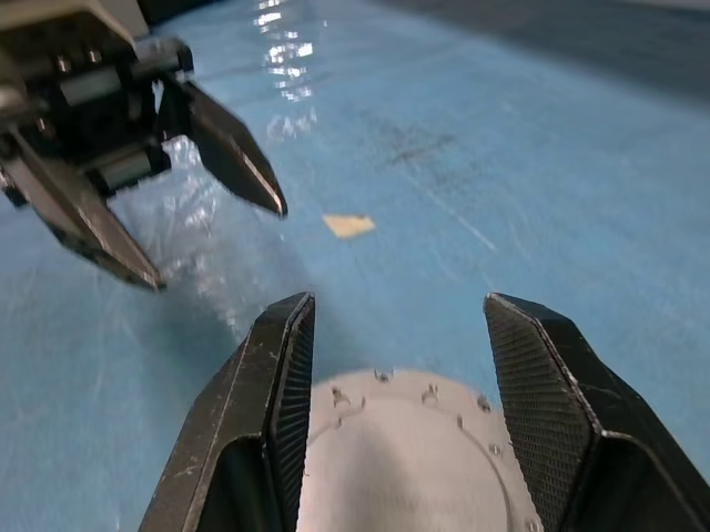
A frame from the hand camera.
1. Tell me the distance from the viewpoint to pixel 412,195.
Depth: 0.286 m.
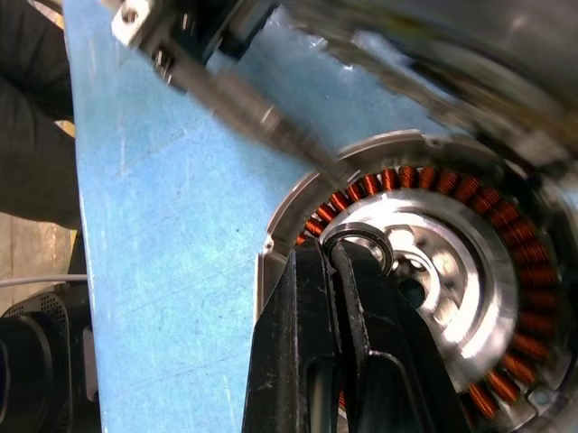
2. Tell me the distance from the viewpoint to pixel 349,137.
Depth: 0.151 m.
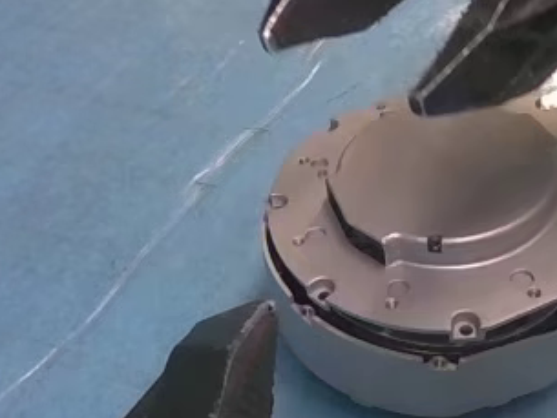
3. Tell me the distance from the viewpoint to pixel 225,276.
Depth: 0.220 m.
